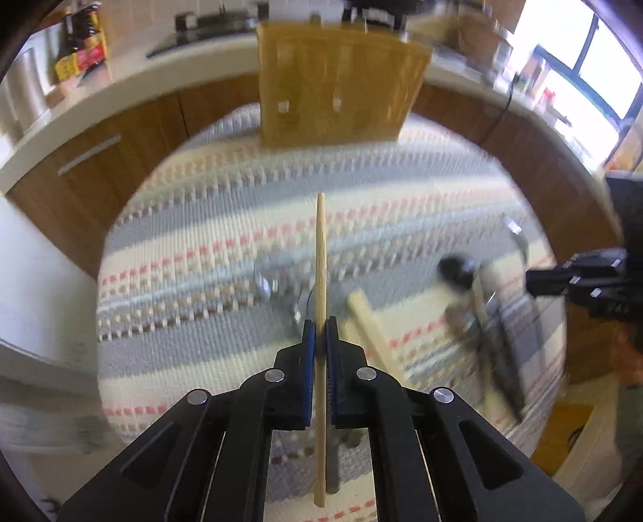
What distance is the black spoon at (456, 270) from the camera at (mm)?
212 mm
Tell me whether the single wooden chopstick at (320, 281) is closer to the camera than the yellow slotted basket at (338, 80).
yes
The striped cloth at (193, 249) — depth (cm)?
20.0 cm
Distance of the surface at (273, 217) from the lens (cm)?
22.3 cm
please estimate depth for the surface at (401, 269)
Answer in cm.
21.5 cm
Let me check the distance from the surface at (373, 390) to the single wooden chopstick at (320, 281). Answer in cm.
7.7 cm
